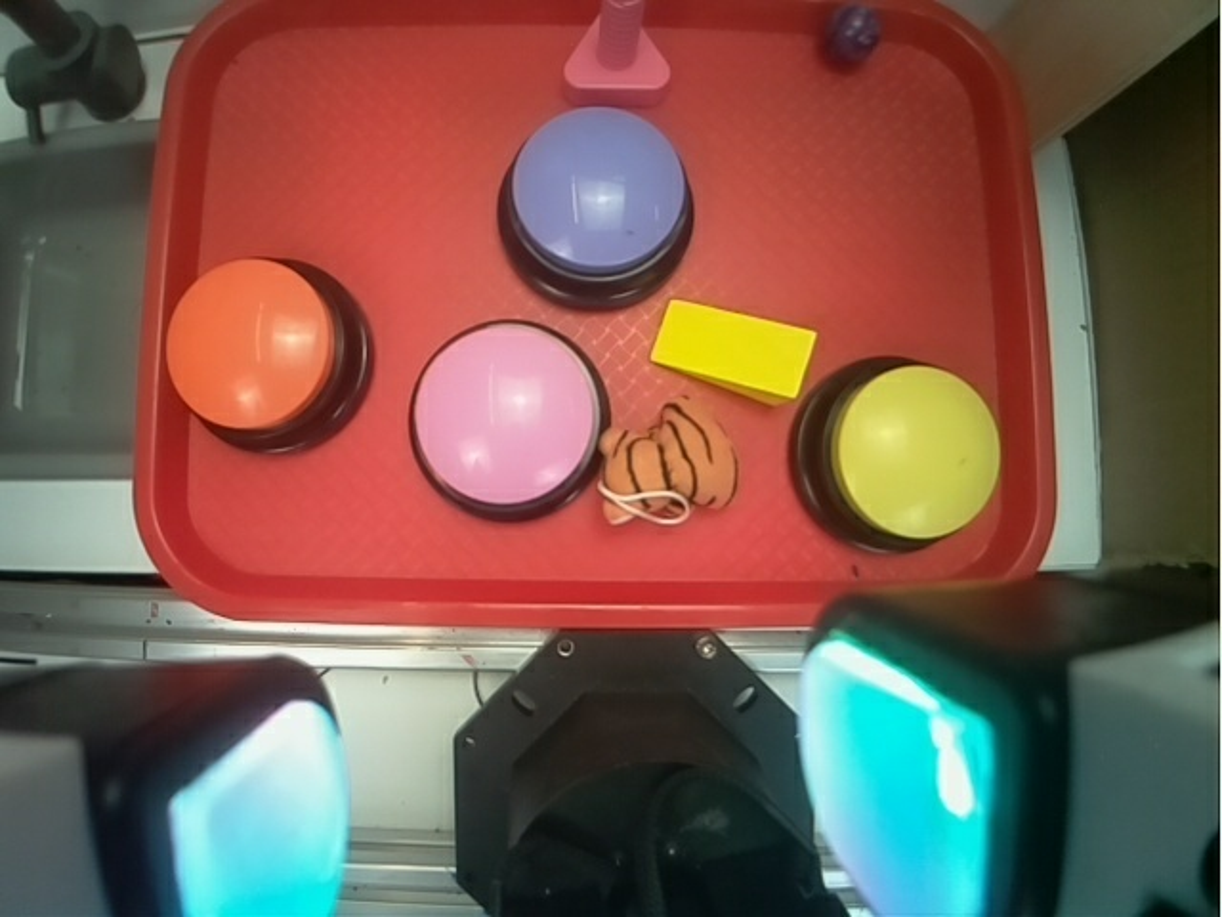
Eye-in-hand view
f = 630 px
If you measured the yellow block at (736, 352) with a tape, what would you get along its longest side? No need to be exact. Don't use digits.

Sixty-seven millimetres

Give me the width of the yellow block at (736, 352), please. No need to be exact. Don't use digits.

Thirty-three millimetres

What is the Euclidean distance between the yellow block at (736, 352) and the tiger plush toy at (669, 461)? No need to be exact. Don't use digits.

Sixty-two millimetres

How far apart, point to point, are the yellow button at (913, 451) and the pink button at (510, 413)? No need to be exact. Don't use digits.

One hundred sixty-eight millimetres

